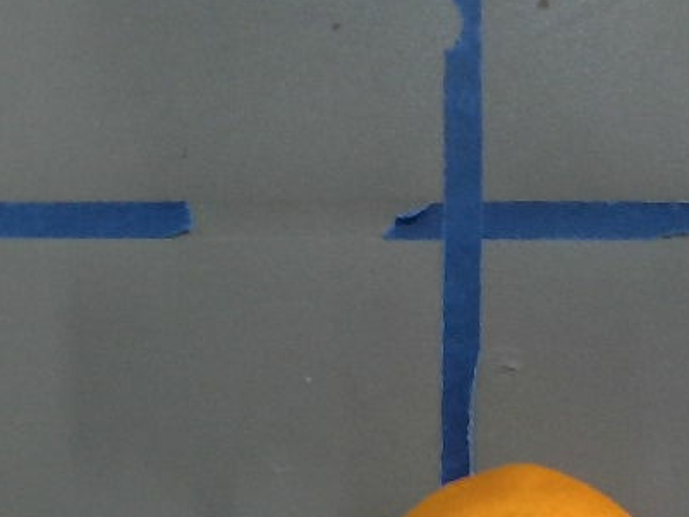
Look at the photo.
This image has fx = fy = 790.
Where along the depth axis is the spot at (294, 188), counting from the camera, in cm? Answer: 21.1 cm
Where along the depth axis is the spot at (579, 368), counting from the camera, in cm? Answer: 19.7 cm
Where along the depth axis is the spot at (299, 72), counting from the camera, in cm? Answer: 21.3 cm
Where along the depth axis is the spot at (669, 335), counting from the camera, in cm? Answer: 19.5 cm
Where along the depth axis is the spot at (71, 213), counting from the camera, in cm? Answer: 21.9 cm
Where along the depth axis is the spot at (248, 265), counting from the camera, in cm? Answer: 21.1 cm
